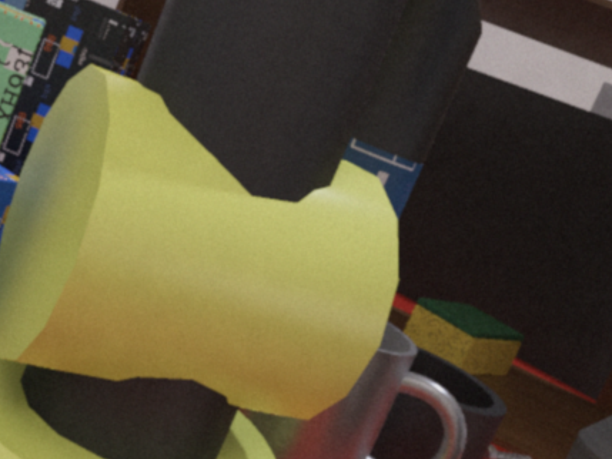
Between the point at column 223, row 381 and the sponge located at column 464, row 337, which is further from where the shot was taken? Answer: Farther: the sponge located at column 464, row 337
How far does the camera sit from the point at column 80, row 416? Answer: It's roughly 27.6 centimeters from the lens.
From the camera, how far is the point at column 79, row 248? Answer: The point at column 79, row 248 sits about 23.4 centimeters away.
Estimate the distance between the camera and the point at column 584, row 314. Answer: 86.2 centimeters.
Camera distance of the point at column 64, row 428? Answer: The depth is 27.7 centimeters.
